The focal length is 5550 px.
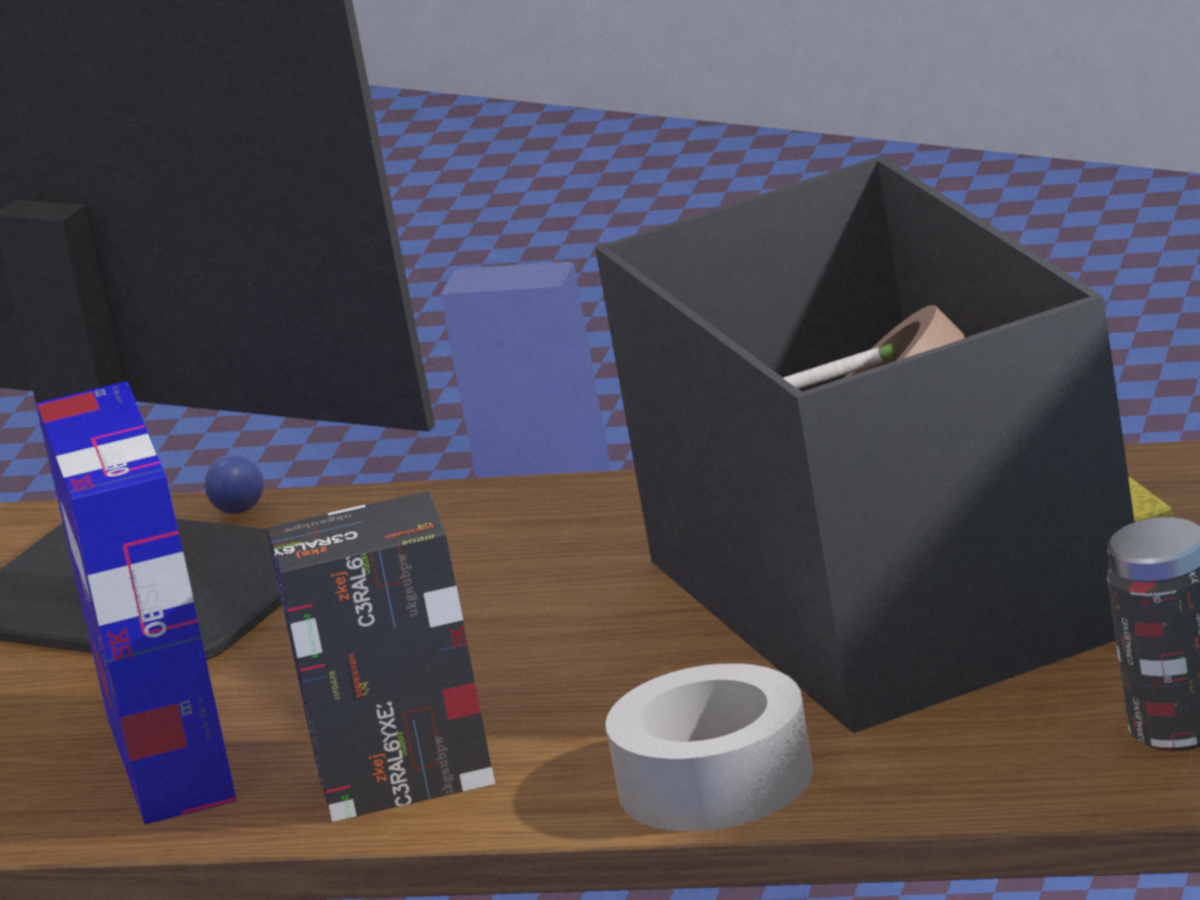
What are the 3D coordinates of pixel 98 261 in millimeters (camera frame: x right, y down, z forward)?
(-317, -119, 3512)

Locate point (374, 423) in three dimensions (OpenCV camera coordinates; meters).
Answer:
(-0.140, -0.016, 3.449)

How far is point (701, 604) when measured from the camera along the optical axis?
11.393 ft

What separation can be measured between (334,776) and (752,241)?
0.46 meters

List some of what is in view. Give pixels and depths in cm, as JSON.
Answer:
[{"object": "box", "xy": [137, 602], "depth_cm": 327.0}, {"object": "jar", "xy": [1158, 629], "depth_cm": 315.7}]

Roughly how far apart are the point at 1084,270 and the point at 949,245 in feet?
8.80

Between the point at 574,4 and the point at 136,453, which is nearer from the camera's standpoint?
the point at 136,453

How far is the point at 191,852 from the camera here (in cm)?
328.4

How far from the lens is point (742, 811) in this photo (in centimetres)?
320.0

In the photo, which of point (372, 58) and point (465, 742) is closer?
point (465, 742)

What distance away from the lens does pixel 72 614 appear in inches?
141.32

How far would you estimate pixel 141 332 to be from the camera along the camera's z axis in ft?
11.55

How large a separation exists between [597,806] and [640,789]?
0.161 feet

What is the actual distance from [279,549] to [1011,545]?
0.43 meters

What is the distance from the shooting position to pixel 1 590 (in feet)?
11.95

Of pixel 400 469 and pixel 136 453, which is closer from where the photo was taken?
pixel 136 453

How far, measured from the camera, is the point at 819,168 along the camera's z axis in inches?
255.90

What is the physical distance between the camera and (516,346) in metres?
5.45
